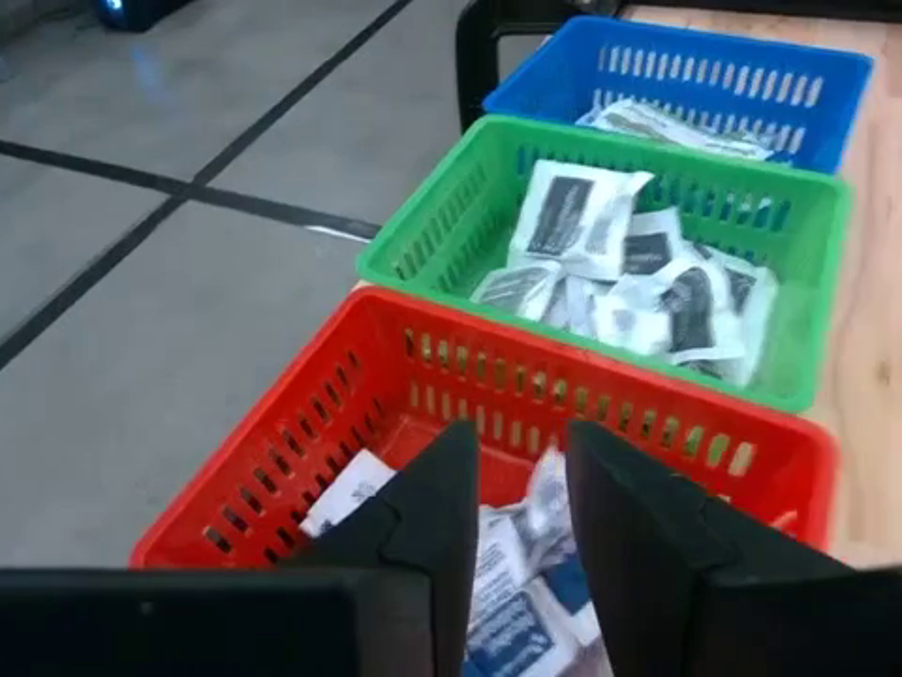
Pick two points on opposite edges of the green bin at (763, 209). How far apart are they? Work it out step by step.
Actual span ≈ 15.2 cm
Opposite edges: (428, 177), (830, 301)
Apparent span = √((830 − 428)² + (301 − 177)²) = 421 px
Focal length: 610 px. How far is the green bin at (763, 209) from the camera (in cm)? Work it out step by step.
Depth = focal length × actual span / apparent span = 610 × 15.2 / 421 = 22.0 cm
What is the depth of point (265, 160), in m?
2.043
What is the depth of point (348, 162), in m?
1.988
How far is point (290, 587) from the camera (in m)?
0.035
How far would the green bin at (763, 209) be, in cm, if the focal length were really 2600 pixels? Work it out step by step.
Depth = focal length × actual span / apparent span = 2600 × 15.2 / 421 = 93.9 cm
